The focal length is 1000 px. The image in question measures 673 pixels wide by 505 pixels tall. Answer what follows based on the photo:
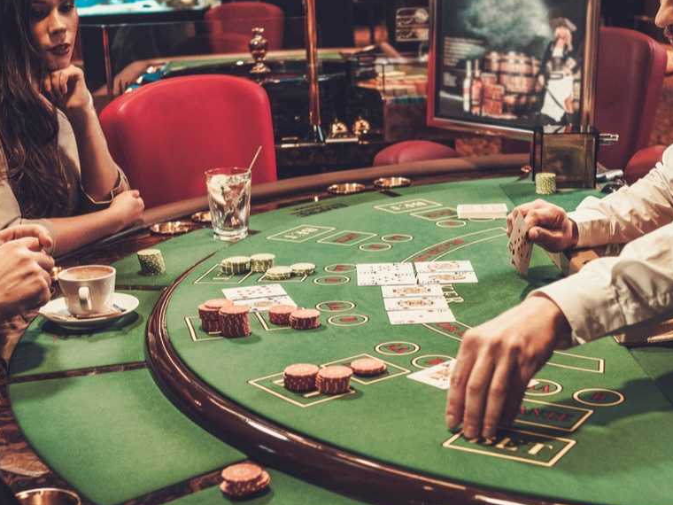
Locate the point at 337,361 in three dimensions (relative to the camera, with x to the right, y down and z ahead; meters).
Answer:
(0.00, 0.17, 1.61)

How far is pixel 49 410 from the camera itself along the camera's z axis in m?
1.55

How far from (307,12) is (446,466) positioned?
3.51 metres

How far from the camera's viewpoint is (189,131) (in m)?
3.32

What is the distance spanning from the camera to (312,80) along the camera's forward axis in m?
4.56

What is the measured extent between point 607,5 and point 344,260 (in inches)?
397

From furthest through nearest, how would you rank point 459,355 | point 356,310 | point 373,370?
point 356,310
point 373,370
point 459,355

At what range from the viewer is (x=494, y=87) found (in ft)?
10.9

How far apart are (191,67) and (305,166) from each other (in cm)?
83

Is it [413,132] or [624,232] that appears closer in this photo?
[624,232]

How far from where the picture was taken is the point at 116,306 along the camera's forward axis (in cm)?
195

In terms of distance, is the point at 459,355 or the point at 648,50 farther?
the point at 648,50

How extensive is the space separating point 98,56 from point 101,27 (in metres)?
0.15

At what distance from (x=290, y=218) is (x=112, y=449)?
1262 mm

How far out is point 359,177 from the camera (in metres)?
3.08

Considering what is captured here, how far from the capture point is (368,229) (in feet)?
7.99

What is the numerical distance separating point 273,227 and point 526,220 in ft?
2.45

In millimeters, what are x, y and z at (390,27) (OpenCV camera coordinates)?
(402, -1656, 7345)

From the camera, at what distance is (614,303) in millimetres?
1424

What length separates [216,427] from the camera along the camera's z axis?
1.44 meters

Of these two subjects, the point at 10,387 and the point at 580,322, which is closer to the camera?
the point at 580,322

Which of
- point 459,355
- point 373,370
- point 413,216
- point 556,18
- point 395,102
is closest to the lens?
point 459,355

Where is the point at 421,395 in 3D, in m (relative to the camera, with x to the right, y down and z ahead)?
(0.13, 0.21, 1.47)
